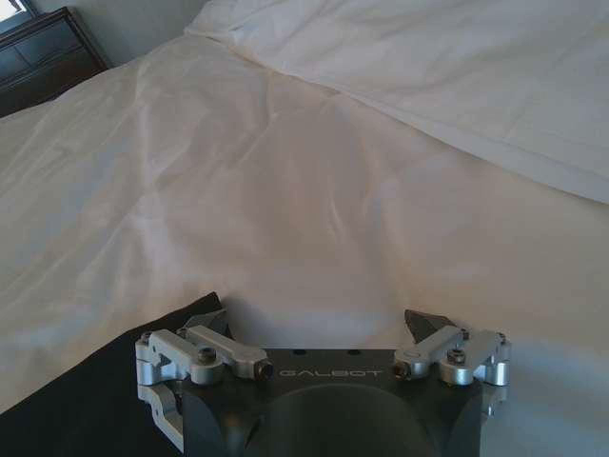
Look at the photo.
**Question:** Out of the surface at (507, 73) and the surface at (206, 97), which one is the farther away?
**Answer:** The surface at (206, 97).

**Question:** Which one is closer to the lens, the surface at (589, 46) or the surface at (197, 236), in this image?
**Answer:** The surface at (589, 46).

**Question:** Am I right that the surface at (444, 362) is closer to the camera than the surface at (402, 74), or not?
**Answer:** Yes.

